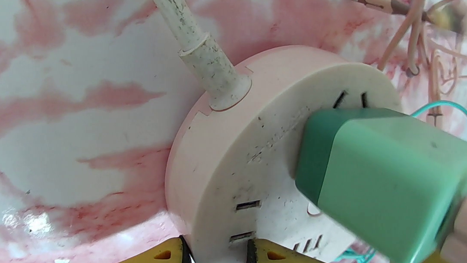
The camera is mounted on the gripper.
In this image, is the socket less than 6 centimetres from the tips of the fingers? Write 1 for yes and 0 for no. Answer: 1
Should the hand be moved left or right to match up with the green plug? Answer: right
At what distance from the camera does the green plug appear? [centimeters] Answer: 5.6 centimetres
